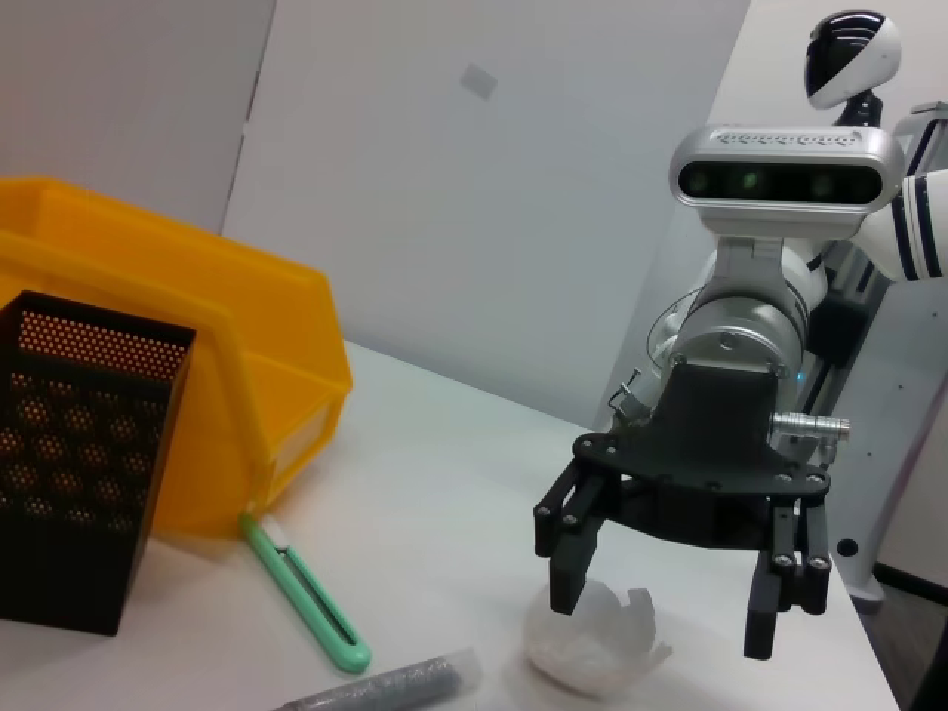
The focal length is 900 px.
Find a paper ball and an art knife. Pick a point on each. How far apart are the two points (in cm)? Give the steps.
Paper ball: at (593, 642), depth ~ 42.5 cm
Art knife: at (304, 594), depth ~ 41.1 cm
Offset in the image plane ~ 13.5 cm
Depth offset = 42.5 - 41.1 = 1.4 cm
Distance = sqrt(offset in the image plane**2 + depth offset**2) = sqrt(13.5**2 + 1.4**2) = 13.6 cm
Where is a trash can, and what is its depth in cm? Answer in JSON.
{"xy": [224, 357], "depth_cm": 40.4}
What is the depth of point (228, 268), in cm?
52.8
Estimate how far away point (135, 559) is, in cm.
36.2
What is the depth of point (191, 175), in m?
0.787
